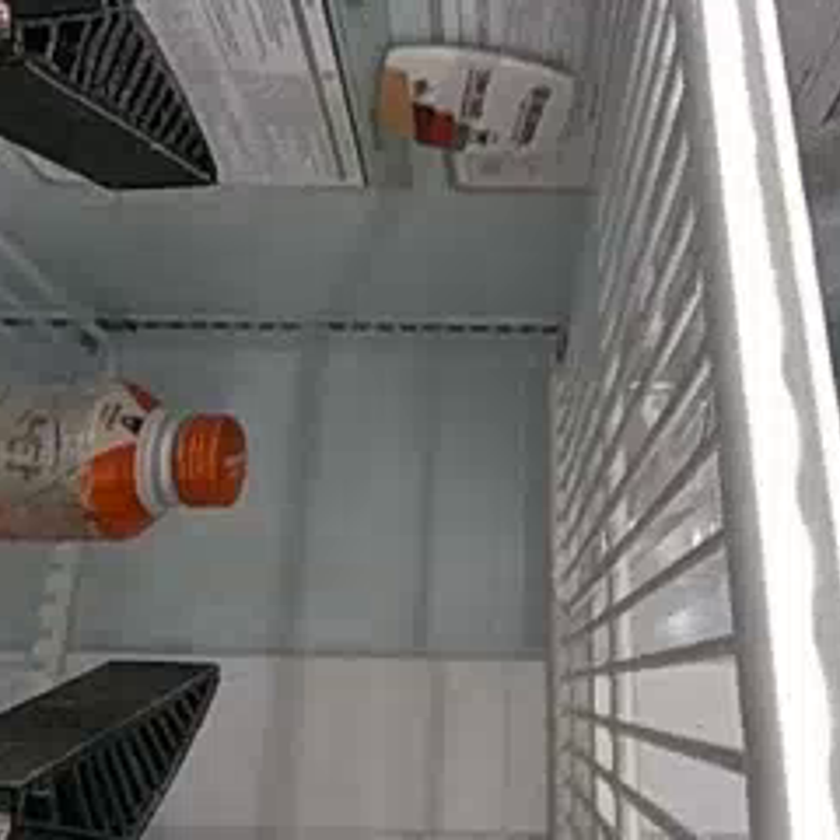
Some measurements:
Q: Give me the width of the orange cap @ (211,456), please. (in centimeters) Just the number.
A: 3.0
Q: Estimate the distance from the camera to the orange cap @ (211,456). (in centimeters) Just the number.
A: 29.4
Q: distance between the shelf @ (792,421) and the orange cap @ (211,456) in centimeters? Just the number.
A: 24.6
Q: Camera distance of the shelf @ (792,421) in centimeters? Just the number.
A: 9.9
